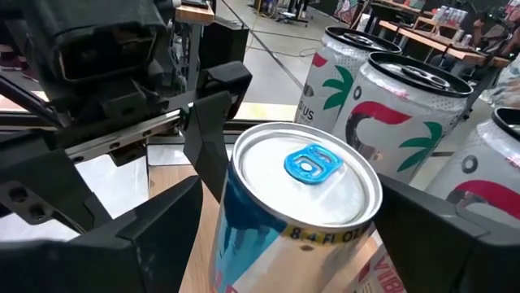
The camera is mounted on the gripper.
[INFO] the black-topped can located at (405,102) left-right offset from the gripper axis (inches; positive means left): -2
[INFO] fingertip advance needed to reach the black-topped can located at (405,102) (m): 0.03
